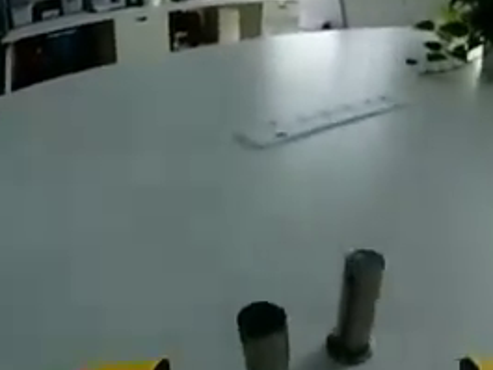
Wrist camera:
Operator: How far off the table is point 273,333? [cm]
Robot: 6.2 cm.
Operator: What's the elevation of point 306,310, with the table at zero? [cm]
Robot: 0.0 cm.
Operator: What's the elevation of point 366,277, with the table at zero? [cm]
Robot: 6.1 cm.
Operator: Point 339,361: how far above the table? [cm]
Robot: 0.0 cm.
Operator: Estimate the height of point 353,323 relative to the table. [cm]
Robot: 3.0 cm.
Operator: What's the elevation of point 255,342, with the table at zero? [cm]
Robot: 6.0 cm.
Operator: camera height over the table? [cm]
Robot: 18.1 cm.
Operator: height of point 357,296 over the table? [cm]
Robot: 5.0 cm.
